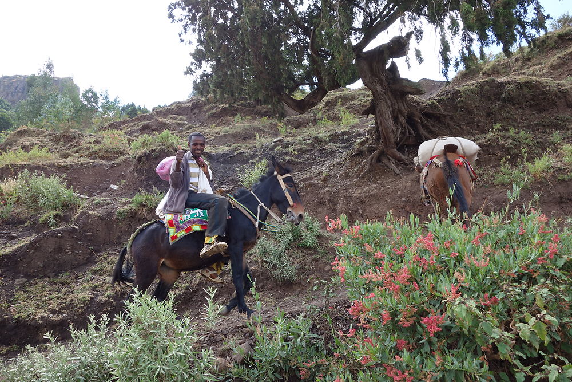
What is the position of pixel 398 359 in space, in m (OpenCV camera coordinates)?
(0.72, 1.08, 2.27)

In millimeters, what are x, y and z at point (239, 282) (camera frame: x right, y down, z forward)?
(-619, 1216, 4711)

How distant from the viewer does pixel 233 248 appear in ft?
15.8

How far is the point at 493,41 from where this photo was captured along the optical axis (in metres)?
8.14

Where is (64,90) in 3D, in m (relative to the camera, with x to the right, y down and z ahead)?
(-24.79, -11.26, 39.66)

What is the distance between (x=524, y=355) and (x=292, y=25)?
9.61m

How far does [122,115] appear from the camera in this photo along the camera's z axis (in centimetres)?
3167

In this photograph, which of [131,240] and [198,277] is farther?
[198,277]

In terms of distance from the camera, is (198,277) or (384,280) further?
(198,277)

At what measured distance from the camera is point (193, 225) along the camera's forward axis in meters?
4.75

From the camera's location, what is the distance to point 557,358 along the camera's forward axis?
2281 millimetres

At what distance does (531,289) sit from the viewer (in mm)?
2164

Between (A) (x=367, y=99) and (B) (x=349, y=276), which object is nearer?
(B) (x=349, y=276)

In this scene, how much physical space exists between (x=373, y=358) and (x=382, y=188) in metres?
7.55

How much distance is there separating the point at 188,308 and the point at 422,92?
8.37m

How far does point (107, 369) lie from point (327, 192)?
7638 mm

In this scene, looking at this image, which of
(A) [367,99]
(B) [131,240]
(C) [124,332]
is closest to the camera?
(C) [124,332]

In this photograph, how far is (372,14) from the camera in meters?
9.82

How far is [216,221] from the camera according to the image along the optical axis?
4.59 meters

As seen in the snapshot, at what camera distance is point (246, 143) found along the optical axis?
15180mm

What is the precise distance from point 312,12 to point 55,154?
442 inches

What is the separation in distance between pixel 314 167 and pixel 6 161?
35.8 feet

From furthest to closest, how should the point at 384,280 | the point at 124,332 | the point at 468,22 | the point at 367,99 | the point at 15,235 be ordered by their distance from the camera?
the point at 367,99 → the point at 15,235 → the point at 468,22 → the point at 124,332 → the point at 384,280
